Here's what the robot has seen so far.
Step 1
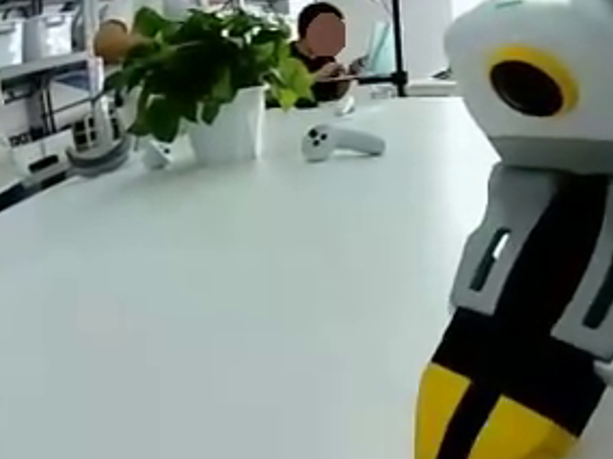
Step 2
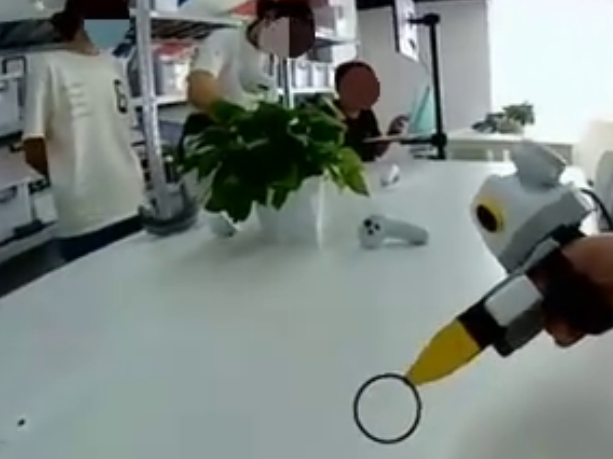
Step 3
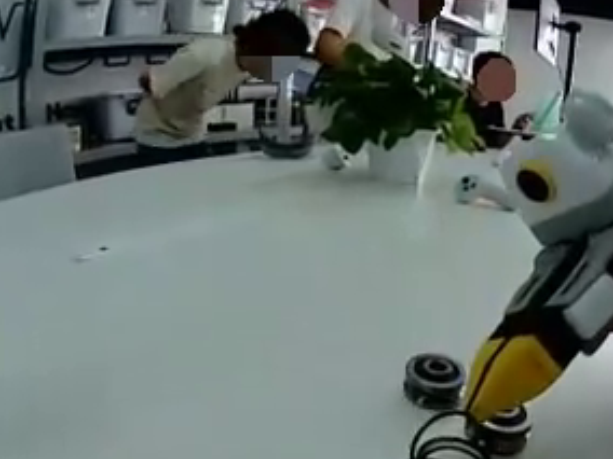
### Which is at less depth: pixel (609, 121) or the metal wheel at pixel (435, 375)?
pixel (609, 121)

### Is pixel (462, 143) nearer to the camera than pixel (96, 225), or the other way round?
pixel (96, 225)

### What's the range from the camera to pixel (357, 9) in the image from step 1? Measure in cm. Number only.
514.1

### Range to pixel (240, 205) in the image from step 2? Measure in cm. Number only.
90.1

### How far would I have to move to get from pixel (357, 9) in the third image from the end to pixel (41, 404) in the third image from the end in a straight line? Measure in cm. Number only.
570.5

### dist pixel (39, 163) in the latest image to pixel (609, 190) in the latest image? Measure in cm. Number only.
123.2

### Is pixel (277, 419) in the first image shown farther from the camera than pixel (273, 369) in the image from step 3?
no

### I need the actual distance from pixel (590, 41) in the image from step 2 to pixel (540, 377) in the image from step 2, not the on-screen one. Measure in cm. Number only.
563.0

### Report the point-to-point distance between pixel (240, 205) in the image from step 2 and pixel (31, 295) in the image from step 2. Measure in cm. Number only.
51.3

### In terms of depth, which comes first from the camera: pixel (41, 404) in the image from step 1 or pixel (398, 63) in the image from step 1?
pixel (41, 404) in the image from step 1

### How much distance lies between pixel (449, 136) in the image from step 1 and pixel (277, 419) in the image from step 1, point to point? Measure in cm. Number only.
75.3

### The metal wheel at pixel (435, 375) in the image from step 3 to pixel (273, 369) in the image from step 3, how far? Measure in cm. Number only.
11.5

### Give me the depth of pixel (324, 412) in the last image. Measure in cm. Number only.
26.9

